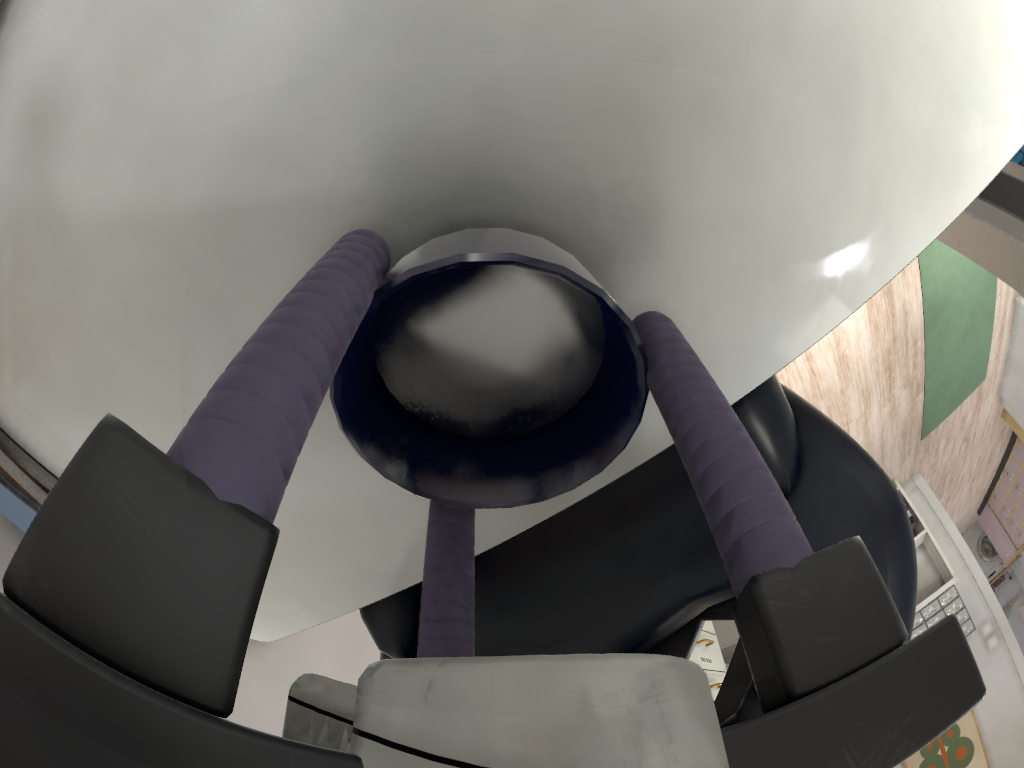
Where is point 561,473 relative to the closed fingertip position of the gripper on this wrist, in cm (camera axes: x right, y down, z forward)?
(2.4, 4.1, 0.4)

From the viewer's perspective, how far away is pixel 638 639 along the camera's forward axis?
23.1 cm

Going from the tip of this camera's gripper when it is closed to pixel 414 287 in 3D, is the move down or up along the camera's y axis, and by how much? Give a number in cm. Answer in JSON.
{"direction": "up", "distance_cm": 2.1}

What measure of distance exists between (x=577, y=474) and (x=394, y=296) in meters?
0.084

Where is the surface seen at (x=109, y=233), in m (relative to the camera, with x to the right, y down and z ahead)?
(-0.181, -0.068, 0.119)

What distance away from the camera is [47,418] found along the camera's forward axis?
0.583 ft

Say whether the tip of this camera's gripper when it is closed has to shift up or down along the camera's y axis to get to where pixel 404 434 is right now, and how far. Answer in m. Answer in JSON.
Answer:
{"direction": "down", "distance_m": 0.028}

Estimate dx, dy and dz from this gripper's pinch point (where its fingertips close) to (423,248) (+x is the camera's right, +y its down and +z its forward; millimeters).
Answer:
(-17, -27, -30)

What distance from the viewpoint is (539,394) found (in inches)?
6.36

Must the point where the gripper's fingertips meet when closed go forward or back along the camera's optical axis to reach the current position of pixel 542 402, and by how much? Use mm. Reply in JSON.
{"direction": "forward", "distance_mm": 22}

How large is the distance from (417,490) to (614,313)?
0.283 ft

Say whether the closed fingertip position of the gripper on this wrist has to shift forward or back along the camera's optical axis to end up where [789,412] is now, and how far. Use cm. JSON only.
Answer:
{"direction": "forward", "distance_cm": 7.2}

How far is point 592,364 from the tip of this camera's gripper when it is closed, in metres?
0.037

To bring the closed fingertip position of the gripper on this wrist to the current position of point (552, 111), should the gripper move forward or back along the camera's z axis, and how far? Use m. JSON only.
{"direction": "back", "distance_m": 0.023}

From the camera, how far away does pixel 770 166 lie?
0.416 ft

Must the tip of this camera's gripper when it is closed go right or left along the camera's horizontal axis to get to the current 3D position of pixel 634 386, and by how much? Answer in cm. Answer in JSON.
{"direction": "right", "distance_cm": 4.3}

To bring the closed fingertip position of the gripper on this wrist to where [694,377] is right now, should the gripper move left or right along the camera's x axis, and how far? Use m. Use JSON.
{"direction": "right", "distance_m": 0.052}

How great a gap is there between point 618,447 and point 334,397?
87 millimetres

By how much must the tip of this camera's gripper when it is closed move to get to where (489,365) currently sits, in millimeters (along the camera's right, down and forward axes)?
(-1, 3, 13)

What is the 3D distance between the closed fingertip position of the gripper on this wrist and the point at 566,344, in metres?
0.028
